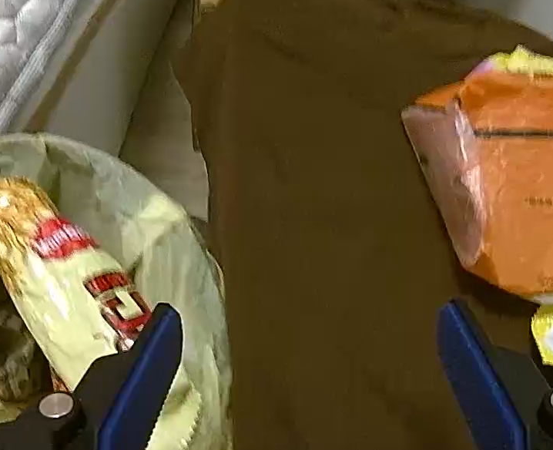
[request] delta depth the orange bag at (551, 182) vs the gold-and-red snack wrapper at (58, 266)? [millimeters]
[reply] ~26mm
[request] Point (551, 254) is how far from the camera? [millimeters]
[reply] ~185mm
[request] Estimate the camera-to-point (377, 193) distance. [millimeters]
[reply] ~217mm
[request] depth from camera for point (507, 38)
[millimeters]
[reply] ~337mm
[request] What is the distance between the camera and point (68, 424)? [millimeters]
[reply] ~71mm
